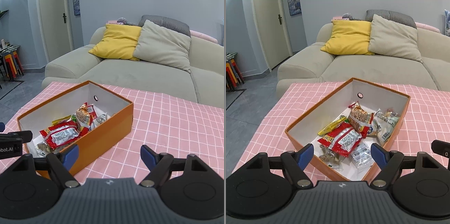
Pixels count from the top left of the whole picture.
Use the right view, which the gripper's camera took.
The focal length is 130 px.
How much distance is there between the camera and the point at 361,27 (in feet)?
2.979

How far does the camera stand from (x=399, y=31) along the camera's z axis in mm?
814

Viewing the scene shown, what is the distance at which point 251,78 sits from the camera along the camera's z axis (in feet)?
6.365

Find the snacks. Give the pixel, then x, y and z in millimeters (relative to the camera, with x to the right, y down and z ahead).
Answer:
(348, 136), at (27, 62, 325)

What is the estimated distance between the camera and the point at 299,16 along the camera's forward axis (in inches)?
77.12

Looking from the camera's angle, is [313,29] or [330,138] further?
[313,29]

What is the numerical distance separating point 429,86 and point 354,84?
1.557 ft

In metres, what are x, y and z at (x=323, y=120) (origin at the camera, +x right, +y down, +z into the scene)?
(-0.045, 0.027, 0.394)

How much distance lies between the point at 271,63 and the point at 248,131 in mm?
1587

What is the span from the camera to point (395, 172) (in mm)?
67

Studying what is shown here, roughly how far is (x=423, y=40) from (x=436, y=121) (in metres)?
0.962

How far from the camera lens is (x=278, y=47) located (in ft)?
7.210

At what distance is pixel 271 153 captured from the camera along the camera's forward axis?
1.192ft

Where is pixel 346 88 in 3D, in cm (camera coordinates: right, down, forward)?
(3.0, -8.0, 43.0)

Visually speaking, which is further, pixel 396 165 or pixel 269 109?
pixel 269 109

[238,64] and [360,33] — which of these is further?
[238,64]

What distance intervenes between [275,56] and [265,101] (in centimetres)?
133.0

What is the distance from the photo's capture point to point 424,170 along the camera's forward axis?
0.197 ft

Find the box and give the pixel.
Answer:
(300, 143)
